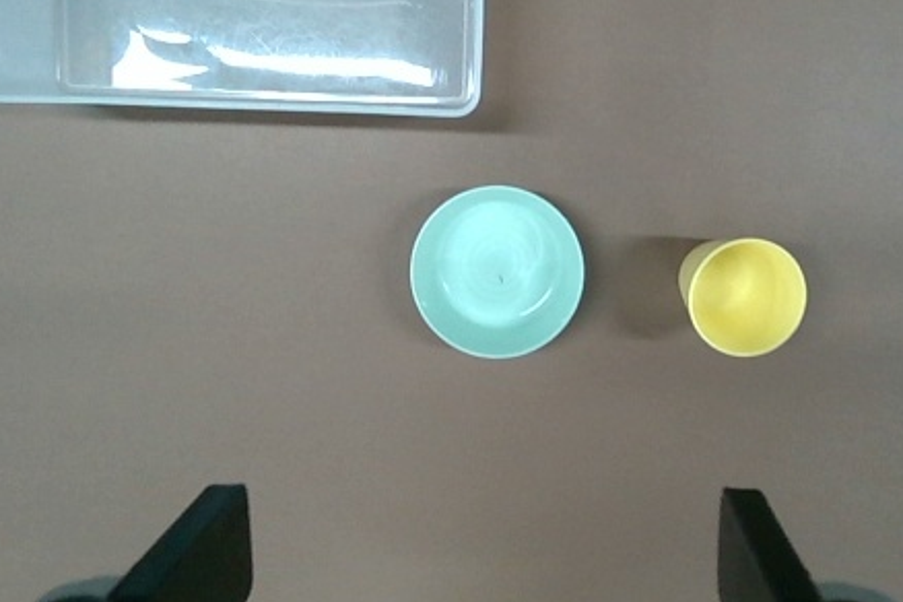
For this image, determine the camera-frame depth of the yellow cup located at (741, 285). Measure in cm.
Maybe 58.2 cm.
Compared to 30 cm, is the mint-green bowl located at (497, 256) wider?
no
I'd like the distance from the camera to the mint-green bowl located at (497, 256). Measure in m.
Around 0.587 m.
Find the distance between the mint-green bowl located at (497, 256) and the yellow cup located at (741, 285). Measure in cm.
My estimate is 17.9 cm.
